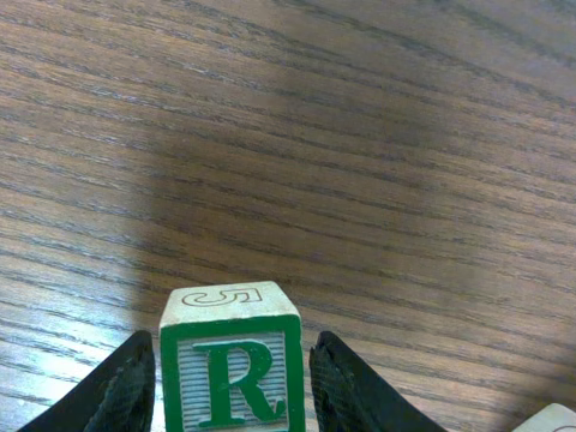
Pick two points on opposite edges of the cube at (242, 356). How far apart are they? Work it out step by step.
Actual size ≈ 2.9 cm
Edge pixels: (160, 359), (301, 355)
Apparent size = √((301 - 160)² + (359 - 355)²) = 141 px
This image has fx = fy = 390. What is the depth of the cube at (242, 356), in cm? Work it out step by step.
Depth = focal length · actual size / apparent size = 390 · 2.9 / 141 = 8.0 cm
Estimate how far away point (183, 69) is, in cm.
10.7
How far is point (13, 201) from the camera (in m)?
0.106
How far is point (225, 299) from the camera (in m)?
0.095
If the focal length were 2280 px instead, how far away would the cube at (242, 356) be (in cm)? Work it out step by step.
Depth = focal length · actual size / apparent size = 2280 · 2.9 / 141 = 46.9 cm
